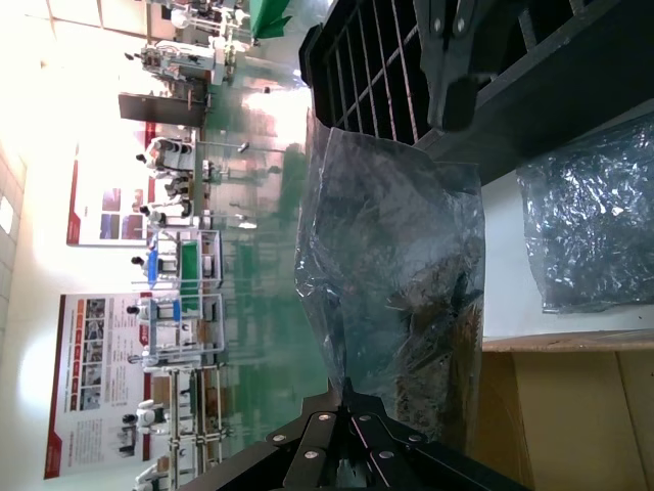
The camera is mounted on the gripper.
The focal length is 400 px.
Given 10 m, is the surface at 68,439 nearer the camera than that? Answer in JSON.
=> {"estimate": true}
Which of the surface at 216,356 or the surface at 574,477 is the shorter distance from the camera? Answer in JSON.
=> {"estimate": "surface at 574,477"}
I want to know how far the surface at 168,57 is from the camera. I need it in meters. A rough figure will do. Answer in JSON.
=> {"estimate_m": 5.7}
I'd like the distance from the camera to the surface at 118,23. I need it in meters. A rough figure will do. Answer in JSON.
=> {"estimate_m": 6.3}
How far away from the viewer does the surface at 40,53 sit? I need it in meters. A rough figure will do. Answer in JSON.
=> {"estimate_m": 6.4}
